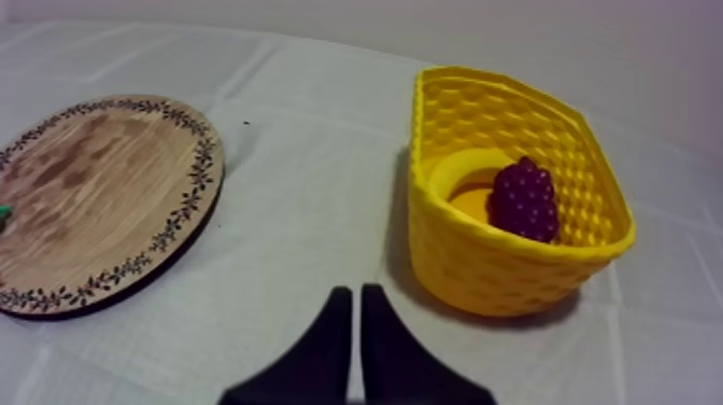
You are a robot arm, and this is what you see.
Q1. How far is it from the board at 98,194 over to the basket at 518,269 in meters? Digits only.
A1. 0.368

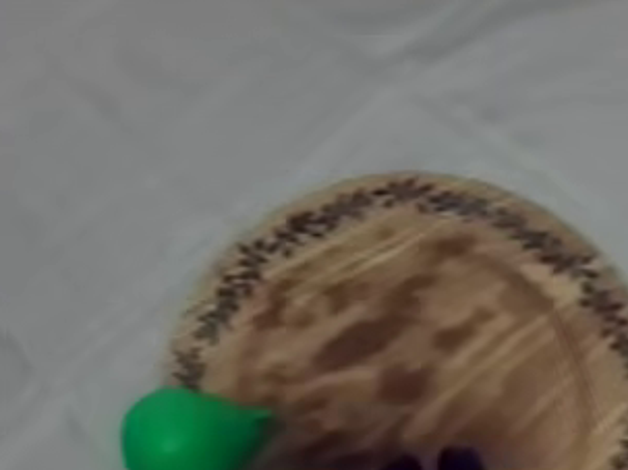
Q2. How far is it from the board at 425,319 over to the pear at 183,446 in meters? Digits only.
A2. 0.170

